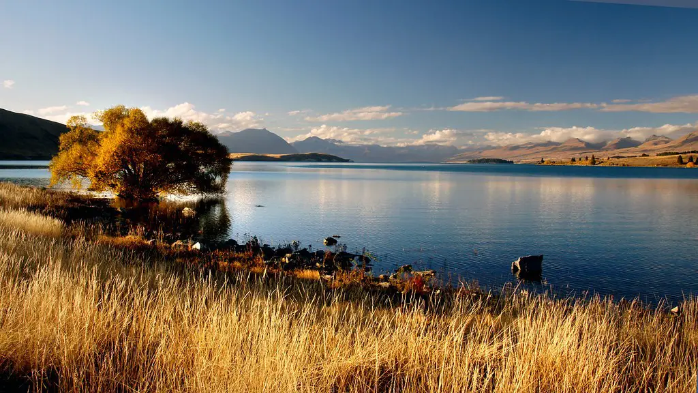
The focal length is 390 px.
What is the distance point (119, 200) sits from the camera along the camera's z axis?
36969mm

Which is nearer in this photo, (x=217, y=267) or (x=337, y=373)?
(x=337, y=373)

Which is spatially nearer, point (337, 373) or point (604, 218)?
point (337, 373)

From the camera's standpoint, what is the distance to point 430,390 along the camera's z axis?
4.19 meters

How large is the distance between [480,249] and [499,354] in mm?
14712

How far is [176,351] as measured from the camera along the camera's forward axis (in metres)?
4.97

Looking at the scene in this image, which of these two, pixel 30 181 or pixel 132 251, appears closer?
pixel 132 251

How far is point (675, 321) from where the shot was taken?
365 inches

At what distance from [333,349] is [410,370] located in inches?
39.8

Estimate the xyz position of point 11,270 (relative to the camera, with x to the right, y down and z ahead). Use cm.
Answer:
(-673, 148, 782)

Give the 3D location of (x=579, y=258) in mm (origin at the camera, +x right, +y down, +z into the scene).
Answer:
(10502, 2816, 17875)

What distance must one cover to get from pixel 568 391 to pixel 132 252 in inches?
502

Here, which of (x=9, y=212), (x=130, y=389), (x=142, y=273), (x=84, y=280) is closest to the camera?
(x=130, y=389)

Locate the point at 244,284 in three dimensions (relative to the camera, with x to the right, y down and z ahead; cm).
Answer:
(-232, 196, 868)

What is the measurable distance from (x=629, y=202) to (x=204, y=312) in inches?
1796

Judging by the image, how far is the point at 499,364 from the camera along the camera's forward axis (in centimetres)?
523

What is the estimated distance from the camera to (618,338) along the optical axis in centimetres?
663

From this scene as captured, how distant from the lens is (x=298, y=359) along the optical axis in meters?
4.54

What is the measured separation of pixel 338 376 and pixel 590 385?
9.45 ft

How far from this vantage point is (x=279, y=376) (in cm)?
423

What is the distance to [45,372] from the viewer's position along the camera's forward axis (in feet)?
14.6

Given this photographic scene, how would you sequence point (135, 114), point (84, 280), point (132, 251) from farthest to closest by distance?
point (135, 114)
point (132, 251)
point (84, 280)

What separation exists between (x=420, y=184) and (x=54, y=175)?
50.0 metres
